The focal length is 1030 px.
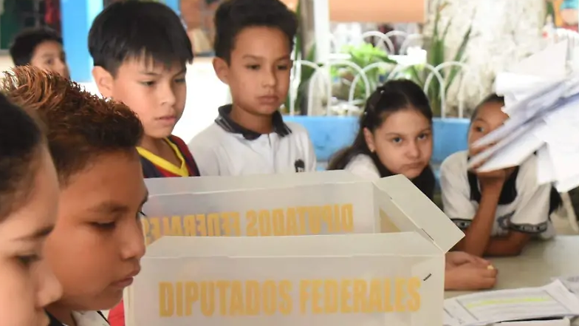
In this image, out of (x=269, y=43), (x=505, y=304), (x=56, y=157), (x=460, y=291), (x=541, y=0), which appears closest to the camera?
(x=56, y=157)

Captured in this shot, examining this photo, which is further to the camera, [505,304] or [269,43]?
[269,43]

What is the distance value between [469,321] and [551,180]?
0.66 metres

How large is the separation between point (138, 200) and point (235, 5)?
182 cm

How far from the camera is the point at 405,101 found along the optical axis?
2765 millimetres

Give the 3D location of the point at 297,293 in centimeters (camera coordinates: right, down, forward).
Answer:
(1, 15, 117)

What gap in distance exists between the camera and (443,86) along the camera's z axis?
248 inches

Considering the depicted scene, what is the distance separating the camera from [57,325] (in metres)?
1.04

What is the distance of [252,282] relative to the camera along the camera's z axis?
3.84ft

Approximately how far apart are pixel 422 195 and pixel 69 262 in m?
0.49

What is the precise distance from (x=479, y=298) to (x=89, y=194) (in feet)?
3.52

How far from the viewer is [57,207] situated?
830 mm

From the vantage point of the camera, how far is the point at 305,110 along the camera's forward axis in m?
6.64

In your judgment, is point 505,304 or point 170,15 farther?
point 170,15

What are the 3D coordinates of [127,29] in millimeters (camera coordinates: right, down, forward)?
(-366, -304, 2482)

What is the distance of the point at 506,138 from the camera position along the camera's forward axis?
1.35 m

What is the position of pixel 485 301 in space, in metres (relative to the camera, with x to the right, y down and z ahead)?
(0.37, 0.26, 1.92)

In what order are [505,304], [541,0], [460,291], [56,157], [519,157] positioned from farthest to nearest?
[541,0]
[460,291]
[505,304]
[519,157]
[56,157]

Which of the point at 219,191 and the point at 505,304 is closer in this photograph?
the point at 219,191

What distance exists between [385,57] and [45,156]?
6.23m

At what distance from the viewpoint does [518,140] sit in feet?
4.42

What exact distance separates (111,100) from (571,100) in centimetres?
57

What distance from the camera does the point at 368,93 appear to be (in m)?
6.57
